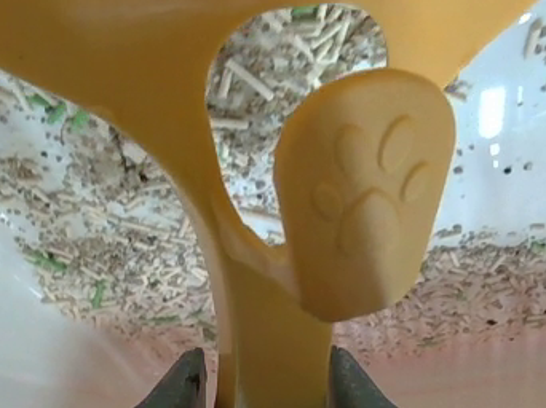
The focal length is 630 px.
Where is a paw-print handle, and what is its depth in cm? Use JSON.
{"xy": [366, 147], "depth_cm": 7.7}
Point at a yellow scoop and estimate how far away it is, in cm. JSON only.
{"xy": [110, 3], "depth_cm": 7.4}
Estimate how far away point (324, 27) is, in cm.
13.0
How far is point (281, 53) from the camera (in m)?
0.13
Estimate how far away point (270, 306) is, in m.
0.10
